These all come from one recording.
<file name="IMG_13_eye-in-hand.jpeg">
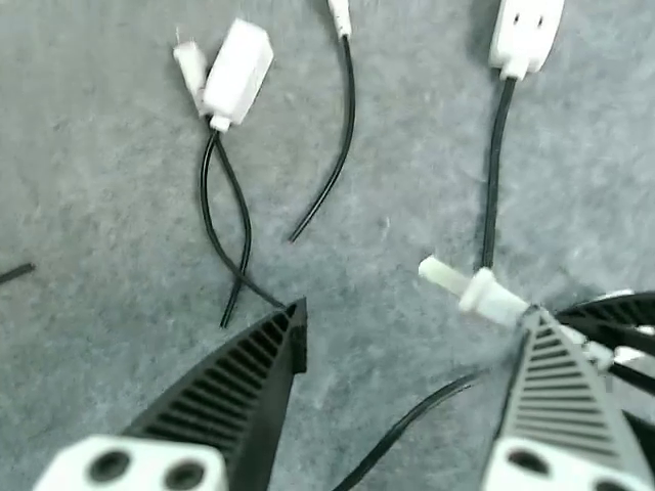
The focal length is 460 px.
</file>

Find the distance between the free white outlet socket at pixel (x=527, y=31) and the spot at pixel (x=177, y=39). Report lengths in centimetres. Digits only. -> 20.3
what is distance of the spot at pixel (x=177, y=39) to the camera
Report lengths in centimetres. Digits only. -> 28.9
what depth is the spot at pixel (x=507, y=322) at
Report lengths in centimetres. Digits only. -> 11.7
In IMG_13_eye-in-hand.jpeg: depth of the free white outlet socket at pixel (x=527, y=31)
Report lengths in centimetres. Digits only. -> 23.6
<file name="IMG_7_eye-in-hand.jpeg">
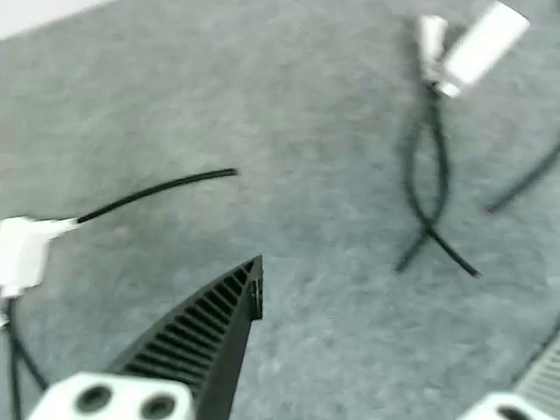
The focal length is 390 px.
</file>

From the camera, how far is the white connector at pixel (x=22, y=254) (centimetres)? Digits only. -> 28.6
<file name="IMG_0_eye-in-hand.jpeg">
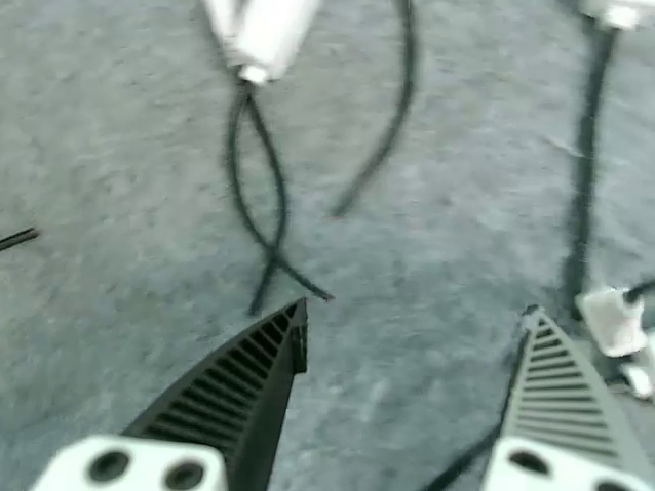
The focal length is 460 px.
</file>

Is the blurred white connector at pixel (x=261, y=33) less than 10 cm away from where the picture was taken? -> no
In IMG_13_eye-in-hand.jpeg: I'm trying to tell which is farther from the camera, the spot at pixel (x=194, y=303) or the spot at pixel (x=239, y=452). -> spot at pixel (x=194, y=303)
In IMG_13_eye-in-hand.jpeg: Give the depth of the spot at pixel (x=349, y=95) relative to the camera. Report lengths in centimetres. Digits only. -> 26.4
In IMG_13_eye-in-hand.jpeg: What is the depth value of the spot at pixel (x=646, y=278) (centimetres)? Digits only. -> 22.4
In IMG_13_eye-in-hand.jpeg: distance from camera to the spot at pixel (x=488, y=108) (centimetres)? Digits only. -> 25.1
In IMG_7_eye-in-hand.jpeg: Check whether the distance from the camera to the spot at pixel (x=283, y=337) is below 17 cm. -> no
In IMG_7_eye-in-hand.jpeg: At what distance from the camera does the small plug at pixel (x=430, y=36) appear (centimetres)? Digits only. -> 24.4
